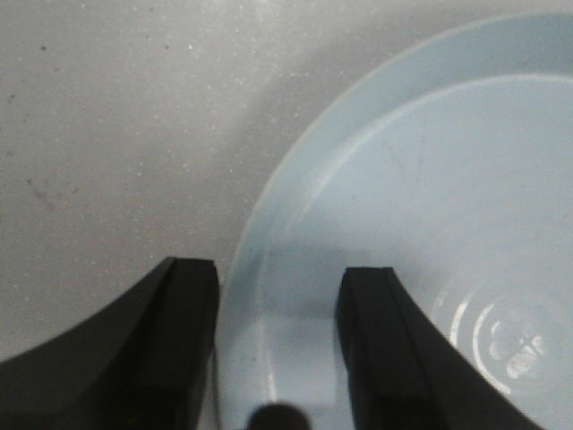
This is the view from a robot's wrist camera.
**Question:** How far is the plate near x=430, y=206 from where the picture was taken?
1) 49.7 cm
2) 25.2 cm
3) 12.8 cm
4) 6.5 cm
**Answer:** 3

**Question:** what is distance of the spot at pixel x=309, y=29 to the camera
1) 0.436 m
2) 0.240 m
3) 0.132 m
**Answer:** 3

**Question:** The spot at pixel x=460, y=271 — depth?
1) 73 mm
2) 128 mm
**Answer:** 2

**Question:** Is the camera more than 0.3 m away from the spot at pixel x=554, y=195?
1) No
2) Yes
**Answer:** 1

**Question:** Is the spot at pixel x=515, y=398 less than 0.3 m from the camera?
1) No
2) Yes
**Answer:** 2

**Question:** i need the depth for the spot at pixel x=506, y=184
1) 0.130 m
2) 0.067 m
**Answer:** 1

